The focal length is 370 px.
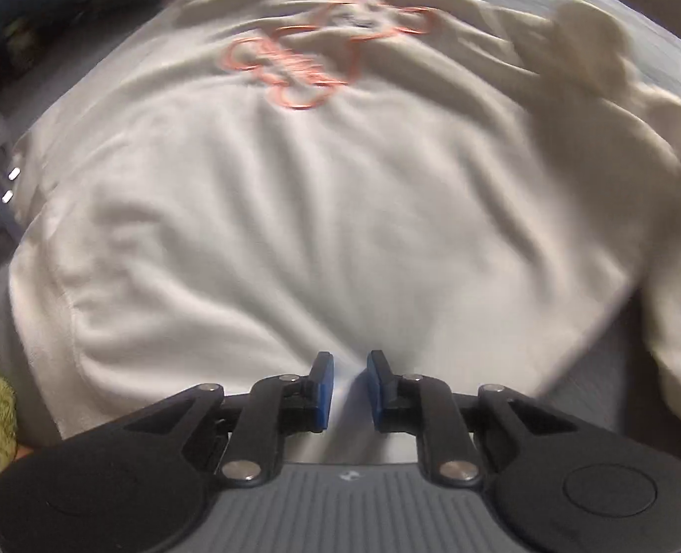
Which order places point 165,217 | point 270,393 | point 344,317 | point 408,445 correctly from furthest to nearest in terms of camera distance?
1. point 165,217
2. point 344,317
3. point 408,445
4. point 270,393

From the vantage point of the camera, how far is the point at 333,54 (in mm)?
265

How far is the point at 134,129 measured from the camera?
25.0 centimetres

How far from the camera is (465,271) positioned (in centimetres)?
17.6

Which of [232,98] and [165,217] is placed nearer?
[165,217]

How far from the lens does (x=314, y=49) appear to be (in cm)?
27.3

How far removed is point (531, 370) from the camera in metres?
0.15

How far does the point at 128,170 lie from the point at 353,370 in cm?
20.9

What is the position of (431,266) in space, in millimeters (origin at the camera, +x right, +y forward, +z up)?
(45, 179, 5)

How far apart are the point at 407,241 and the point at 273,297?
72 mm

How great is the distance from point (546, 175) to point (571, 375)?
4.91 inches

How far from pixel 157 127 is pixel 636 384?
1.186 feet

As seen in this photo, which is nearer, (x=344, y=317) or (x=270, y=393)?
(x=270, y=393)

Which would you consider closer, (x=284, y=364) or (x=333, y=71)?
(x=284, y=364)

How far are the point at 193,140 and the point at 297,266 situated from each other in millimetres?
132

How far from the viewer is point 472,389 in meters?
0.15

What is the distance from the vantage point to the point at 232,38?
30.1 centimetres

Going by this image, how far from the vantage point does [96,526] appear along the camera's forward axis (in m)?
0.04

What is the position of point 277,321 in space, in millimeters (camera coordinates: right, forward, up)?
(-30, 172, -21)

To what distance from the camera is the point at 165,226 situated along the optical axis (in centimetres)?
20.1

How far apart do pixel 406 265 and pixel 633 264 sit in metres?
0.14

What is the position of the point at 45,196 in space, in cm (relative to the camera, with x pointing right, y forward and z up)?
(-24.4, 22.9, 6.7)

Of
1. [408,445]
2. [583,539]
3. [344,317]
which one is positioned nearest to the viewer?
[583,539]
